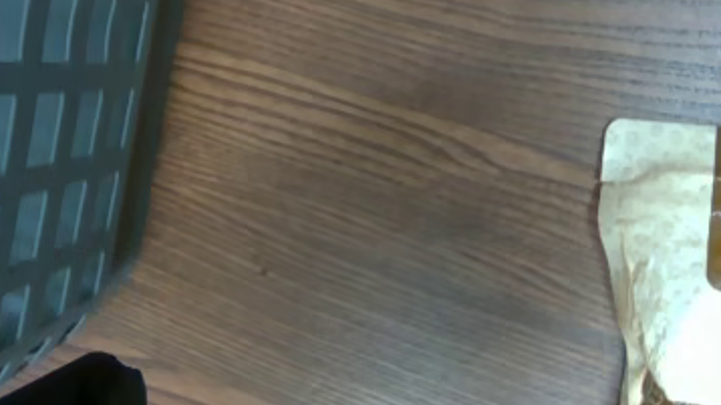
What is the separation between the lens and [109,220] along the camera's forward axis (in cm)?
29.7

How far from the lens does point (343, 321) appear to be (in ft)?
1.059

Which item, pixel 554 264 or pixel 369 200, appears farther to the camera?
pixel 369 200

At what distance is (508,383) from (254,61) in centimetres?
19.2

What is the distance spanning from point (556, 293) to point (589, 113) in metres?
0.081

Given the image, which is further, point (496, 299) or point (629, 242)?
point (496, 299)

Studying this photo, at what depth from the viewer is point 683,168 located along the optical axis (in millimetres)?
248

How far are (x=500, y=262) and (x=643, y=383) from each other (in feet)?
0.256

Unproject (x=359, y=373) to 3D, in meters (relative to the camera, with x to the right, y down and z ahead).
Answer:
(0.001, 0.082, 0.325)

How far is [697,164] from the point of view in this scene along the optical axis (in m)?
0.246

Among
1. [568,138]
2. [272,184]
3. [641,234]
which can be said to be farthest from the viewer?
[272,184]

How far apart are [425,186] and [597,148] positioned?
7.8cm

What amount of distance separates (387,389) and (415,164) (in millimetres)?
111

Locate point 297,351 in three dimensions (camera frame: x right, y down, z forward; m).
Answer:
(-0.030, 0.073, 0.333)

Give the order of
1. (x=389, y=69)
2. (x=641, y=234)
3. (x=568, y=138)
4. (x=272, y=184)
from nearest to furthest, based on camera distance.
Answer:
(x=641, y=234) < (x=568, y=138) < (x=389, y=69) < (x=272, y=184)

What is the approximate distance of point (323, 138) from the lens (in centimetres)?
31.0

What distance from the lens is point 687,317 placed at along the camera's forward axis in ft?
0.783

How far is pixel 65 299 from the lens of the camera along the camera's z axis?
0.284 metres

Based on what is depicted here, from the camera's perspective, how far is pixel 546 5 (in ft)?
0.878

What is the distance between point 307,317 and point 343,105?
0.343 ft

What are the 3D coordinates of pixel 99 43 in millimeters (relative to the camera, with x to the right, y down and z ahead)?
(-95, -59, 251)

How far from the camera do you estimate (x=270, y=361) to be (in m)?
0.339
